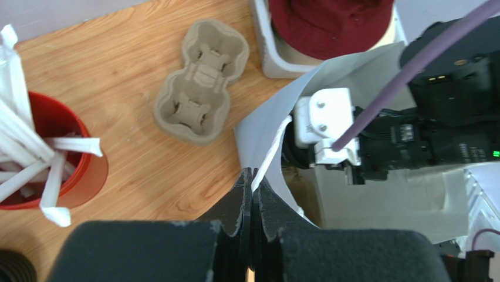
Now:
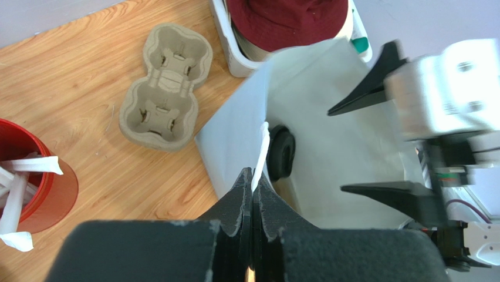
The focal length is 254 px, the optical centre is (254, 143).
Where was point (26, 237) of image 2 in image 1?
[65, 212]
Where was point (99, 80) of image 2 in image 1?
[137, 69]
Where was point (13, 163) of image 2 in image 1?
[55, 140]
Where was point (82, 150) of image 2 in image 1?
[115, 134]
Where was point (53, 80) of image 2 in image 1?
[96, 65]
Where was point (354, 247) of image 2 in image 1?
on the gripper
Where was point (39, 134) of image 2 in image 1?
[78, 115]
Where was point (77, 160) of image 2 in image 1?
[110, 144]
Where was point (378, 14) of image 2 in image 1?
[421, 25]
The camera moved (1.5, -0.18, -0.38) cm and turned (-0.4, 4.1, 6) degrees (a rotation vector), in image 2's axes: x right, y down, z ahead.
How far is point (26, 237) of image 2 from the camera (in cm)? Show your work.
In image 1: (65, 212)
Lens distortion: small
Without the rotation = (65, 212) rotated by (0.4, -4.1, -6) degrees = (44, 235)
Disparity in x = 44 - 26 = 18 px
Pixels from centre = 44 - 254 = -210 px
Depth = (focal length * move right - pixels from centre * move ahead) / disparity = (254 * 1.5 - (-210) * (-0.38)) / 18 = (381 - 79.8) / 18 = 301.2 / 18 = 16.7 cm
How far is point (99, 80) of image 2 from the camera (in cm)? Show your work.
In image 1: (137, 69)
Lens distortion: small
Without the rotation = (137, 69) rotated by (0.4, -4.1, -6) degrees = (106, 78)
Disparity in x = 106 - 99 = 7 px, too small to triangulate
Depth ~ 40.8 cm
